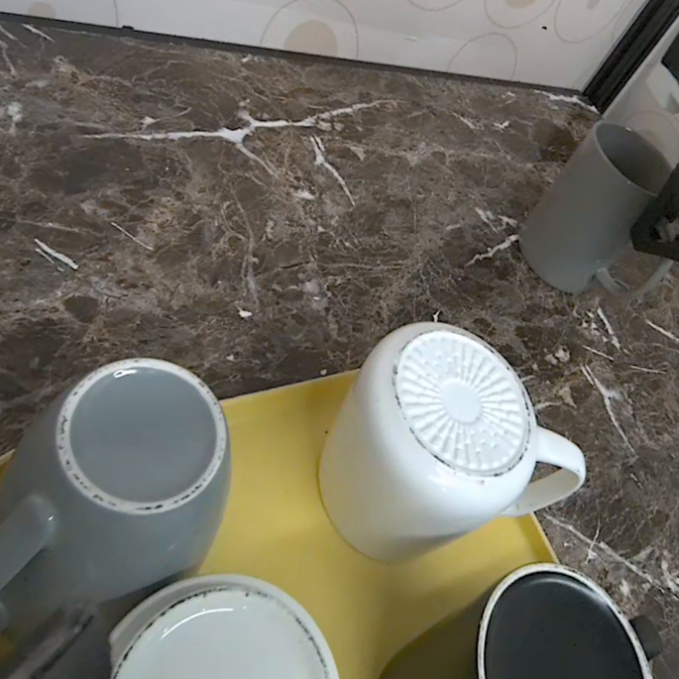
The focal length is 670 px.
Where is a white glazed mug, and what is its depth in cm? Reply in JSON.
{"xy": [439, 442], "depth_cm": 28.8}
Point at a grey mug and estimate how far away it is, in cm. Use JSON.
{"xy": [116, 483], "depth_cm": 20.4}
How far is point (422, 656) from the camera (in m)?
0.27
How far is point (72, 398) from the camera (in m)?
0.21
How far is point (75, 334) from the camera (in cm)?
33.8
